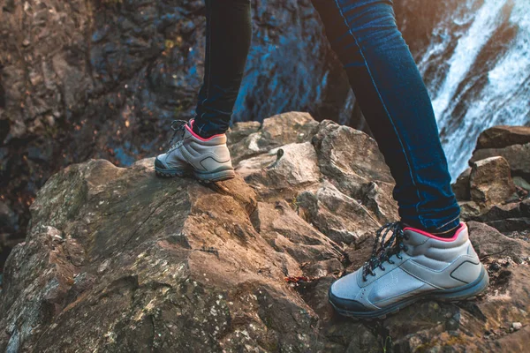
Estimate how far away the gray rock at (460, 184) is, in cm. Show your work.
Edges: (468, 166), (466, 200)
Real span ≈ 34.0 cm
Apparent span = √((468 - 466)² + (200 - 166)²) = 34 px
Focal length ≈ 500 px
Depth = focal length × real span / apparent span = 500 × 34.0 / 34 = 500.0 cm
